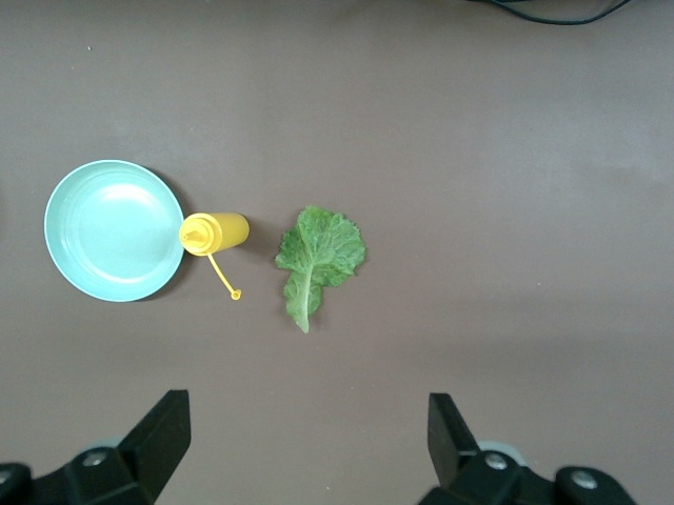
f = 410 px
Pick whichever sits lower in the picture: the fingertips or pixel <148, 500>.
pixel <148, 500>
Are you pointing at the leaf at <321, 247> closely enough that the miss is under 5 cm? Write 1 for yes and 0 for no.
1
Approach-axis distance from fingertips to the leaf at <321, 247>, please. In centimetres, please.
41.2 cm
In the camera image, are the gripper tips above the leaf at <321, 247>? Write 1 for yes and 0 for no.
0
